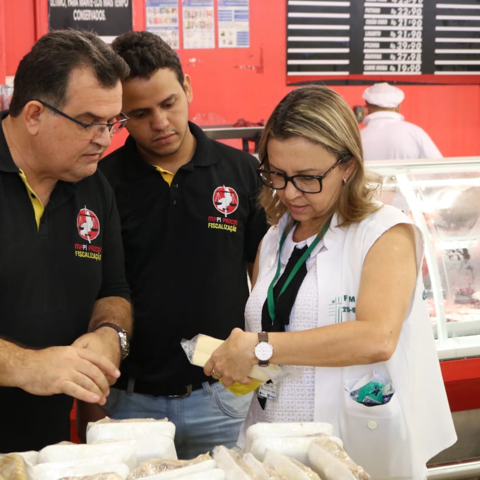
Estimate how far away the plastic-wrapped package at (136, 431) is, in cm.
157.2
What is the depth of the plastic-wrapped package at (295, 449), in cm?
151.6
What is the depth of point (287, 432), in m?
1.583
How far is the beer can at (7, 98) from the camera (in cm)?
383.4
